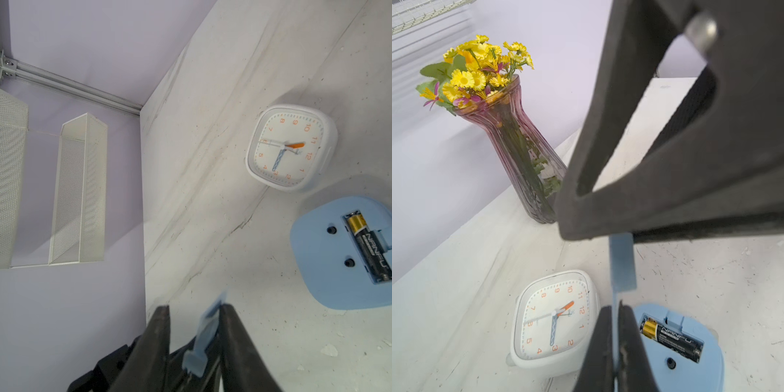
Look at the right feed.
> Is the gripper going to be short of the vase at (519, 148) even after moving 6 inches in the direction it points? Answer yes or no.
Yes.
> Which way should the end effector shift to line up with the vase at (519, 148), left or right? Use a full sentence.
To reach the vase at (519, 148), the hand has to go left.
